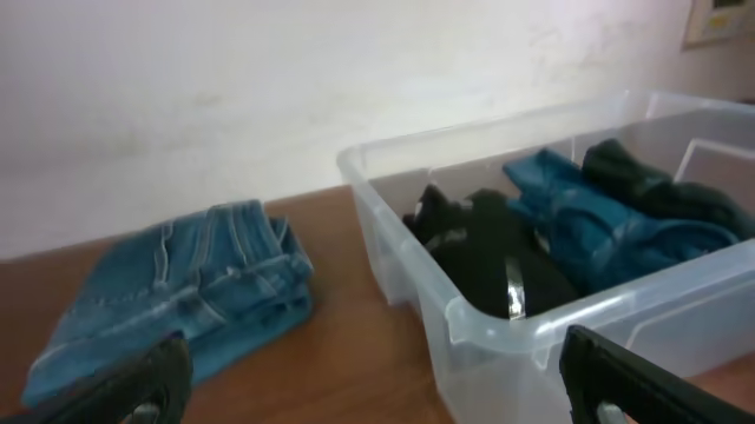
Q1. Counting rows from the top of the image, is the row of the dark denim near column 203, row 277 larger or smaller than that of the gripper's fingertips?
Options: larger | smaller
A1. smaller

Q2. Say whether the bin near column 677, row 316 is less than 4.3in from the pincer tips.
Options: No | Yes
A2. No

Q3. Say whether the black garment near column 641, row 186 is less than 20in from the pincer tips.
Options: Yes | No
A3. Yes

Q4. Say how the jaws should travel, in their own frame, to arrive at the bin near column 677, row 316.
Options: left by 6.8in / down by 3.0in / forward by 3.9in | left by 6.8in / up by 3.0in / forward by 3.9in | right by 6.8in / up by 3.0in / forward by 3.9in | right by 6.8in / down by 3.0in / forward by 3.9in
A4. right by 6.8in / down by 3.0in / forward by 3.9in

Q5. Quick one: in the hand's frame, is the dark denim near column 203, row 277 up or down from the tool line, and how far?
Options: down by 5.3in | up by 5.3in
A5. down by 5.3in

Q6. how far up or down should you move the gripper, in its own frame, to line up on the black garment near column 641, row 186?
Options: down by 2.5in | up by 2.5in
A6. down by 2.5in

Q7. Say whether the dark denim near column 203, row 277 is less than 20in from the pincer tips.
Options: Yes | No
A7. Yes

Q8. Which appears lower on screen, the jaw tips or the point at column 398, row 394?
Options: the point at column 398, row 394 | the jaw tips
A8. the point at column 398, row 394

